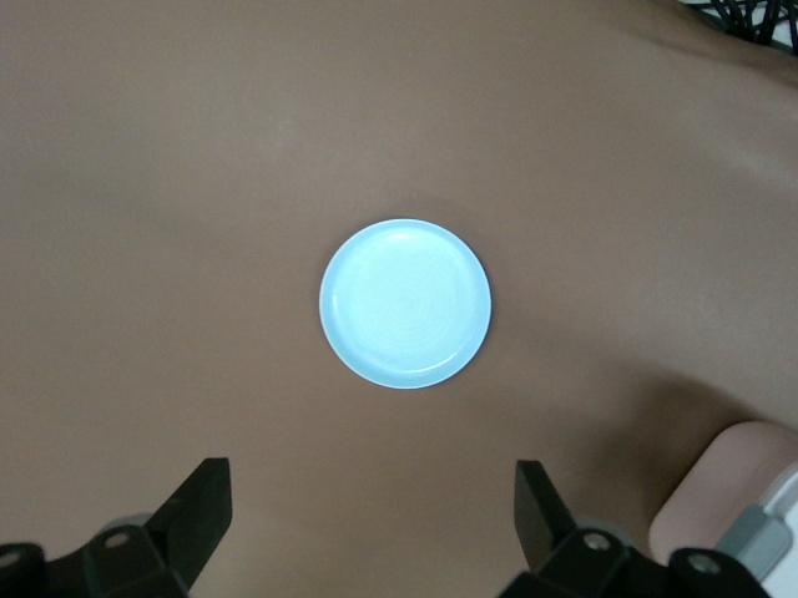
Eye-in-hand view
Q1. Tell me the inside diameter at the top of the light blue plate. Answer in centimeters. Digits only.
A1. 17.1

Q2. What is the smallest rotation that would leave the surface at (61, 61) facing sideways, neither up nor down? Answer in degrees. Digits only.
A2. 90

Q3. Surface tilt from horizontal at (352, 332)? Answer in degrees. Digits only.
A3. 6

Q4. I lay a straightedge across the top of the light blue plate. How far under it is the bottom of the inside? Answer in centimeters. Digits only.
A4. 1.0

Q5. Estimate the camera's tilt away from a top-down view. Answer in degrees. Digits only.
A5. 9

